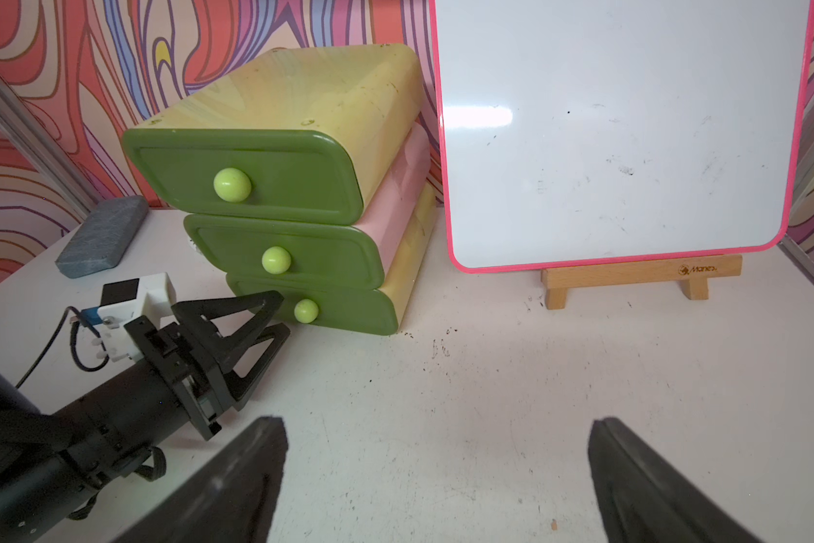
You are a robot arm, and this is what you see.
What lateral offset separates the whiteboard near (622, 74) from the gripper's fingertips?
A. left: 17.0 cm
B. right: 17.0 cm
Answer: B. right: 17.0 cm
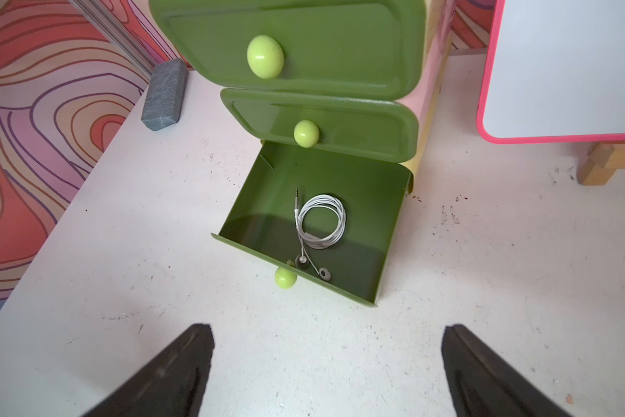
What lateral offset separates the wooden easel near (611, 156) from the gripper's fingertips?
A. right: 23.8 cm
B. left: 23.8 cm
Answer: A. right: 23.8 cm
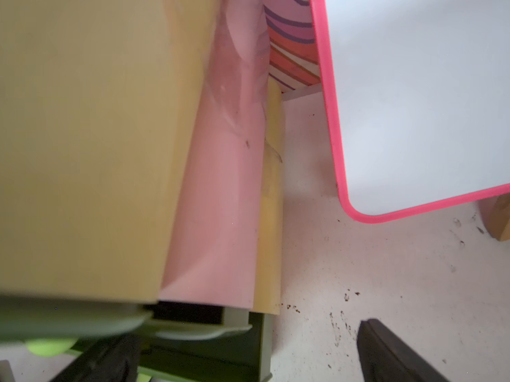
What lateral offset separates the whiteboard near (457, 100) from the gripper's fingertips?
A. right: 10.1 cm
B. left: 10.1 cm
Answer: A. right: 10.1 cm
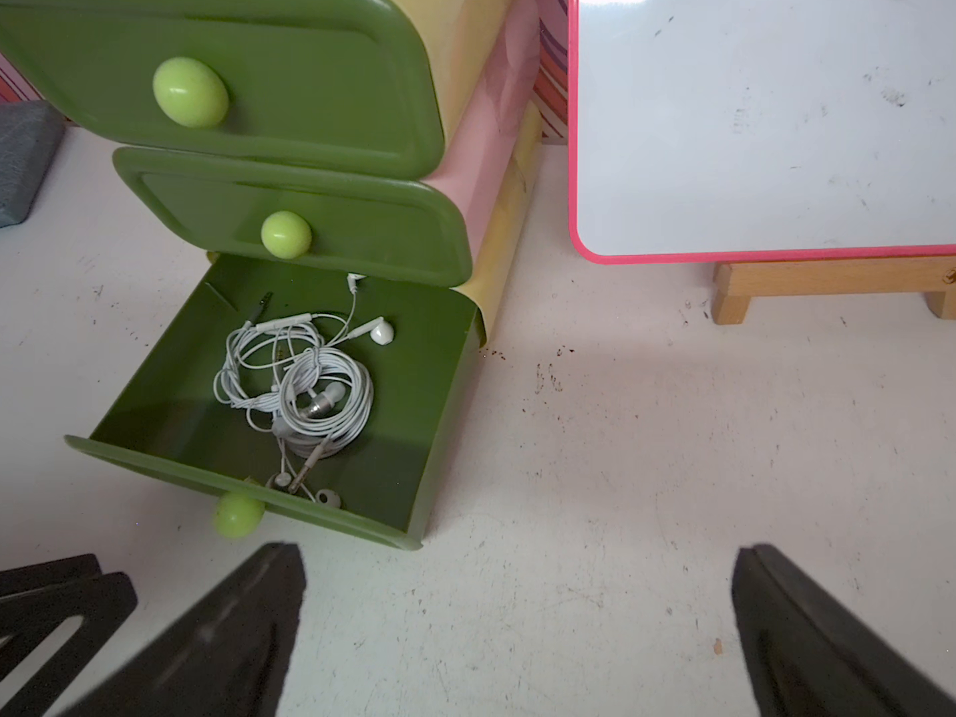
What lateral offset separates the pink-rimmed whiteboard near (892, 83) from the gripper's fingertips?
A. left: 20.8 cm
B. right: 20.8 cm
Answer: B. right: 20.8 cm
